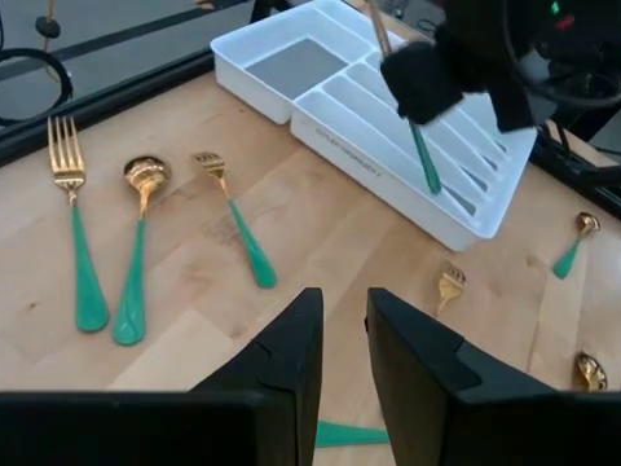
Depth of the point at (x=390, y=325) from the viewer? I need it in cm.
8.7 cm.
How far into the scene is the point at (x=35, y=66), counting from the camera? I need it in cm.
152.5 cm.
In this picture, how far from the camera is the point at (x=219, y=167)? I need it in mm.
436 mm.
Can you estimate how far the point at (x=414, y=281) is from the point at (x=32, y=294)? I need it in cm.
33.7 cm.
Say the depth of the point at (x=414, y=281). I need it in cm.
43.2 cm.
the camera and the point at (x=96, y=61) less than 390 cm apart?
Yes.
